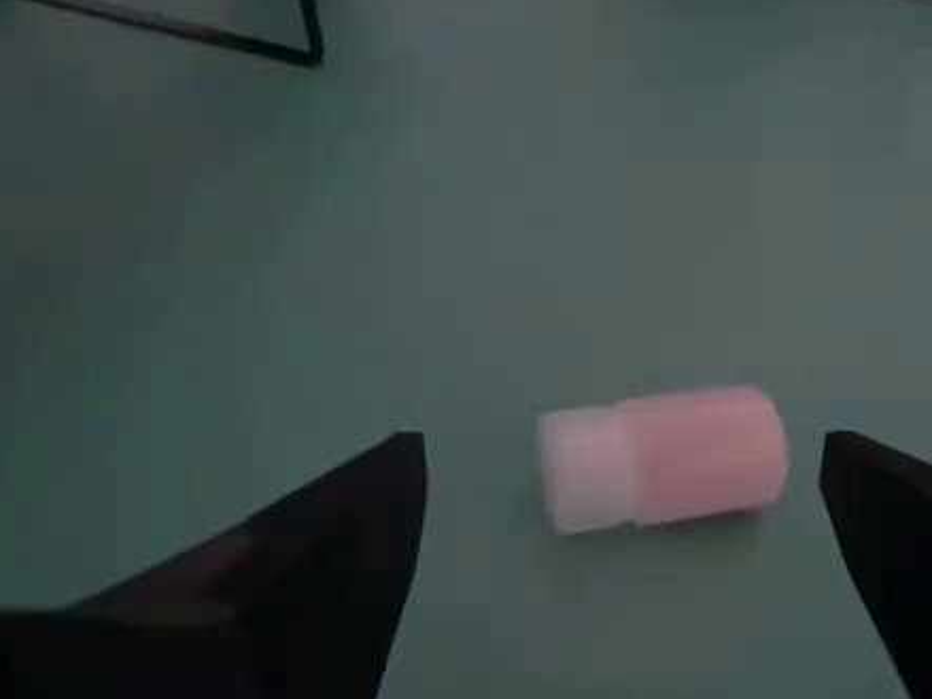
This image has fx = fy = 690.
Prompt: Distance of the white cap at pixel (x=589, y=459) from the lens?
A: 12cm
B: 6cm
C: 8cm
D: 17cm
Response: D

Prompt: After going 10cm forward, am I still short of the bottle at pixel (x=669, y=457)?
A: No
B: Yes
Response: A

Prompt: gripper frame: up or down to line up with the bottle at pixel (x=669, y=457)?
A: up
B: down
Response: B

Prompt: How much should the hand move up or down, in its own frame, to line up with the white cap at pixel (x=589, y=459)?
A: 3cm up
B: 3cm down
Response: B

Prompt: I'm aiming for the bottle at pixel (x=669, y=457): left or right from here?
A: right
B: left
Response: A

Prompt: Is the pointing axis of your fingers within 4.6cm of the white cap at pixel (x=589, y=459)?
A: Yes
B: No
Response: A

